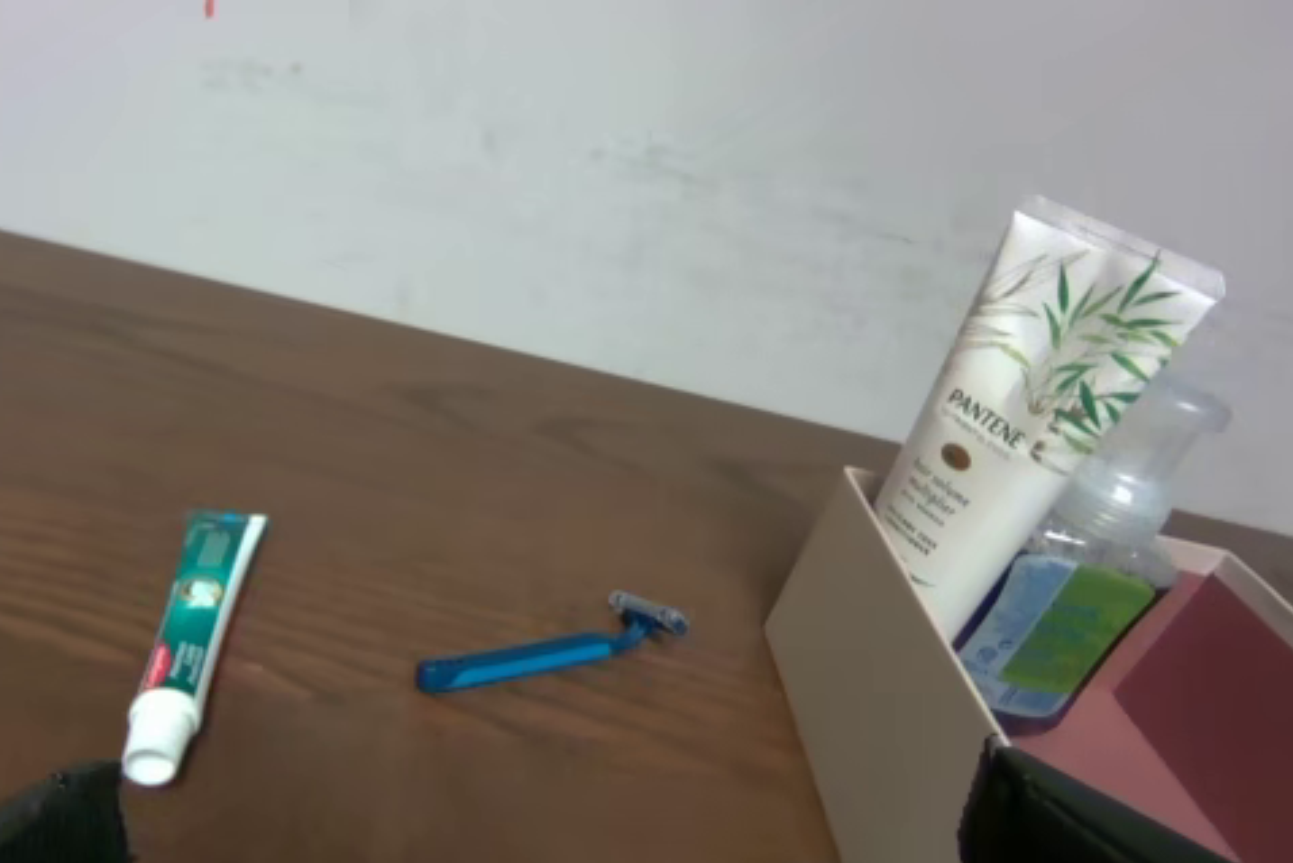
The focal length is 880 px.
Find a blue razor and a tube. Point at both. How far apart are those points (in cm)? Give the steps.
Blue razor: at (447, 674), depth ≈ 33.0 cm
Tube: at (1091, 307), depth ≈ 27.6 cm
Gap across the image ≈ 24.5 cm
Depth gap = 33.0 − 27.6 = 5.4 cm
Total distance = √(gap across the image² + depth gap²) = √(24.5² + 5.4²) = 25.1 cm
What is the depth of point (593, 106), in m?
0.531
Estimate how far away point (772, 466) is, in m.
0.566
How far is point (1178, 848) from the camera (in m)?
0.073
